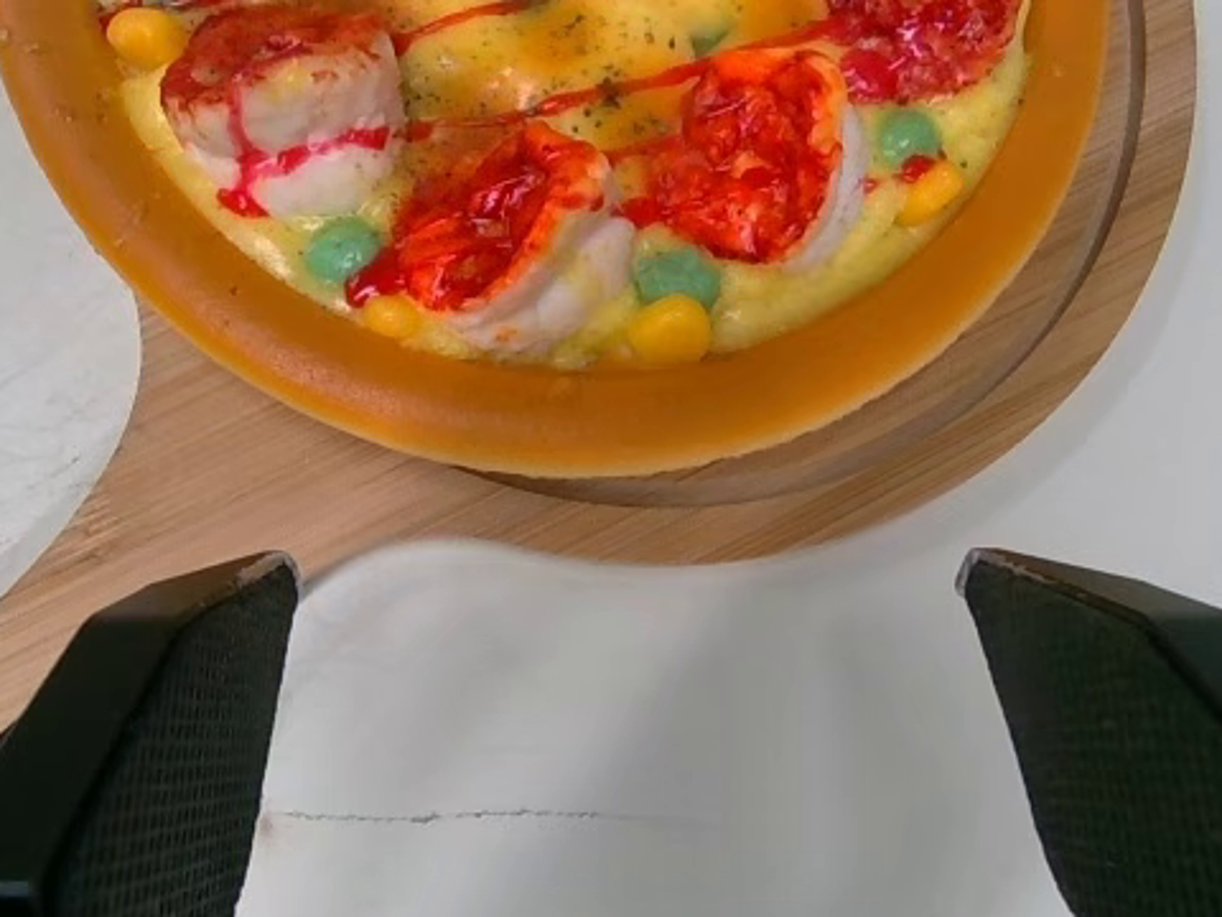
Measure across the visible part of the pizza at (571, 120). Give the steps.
True size ≈ 13.0 cm
Opposite edges: (131, 120), (1011, 120)
Size in pixels = 1011 - 131 = 880 px
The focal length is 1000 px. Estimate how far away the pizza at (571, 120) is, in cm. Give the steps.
Distance = focal length × true size / size in pixels = 1000 × 13.0 / 880 = 14.8 cm
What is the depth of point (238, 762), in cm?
8.5
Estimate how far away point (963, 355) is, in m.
0.16
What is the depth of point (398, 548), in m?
0.15
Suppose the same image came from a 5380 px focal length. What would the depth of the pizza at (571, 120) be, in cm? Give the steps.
Distance = focal length × true size / size in pixels = 5380 × 13.0 / 880 = 79.5 cm
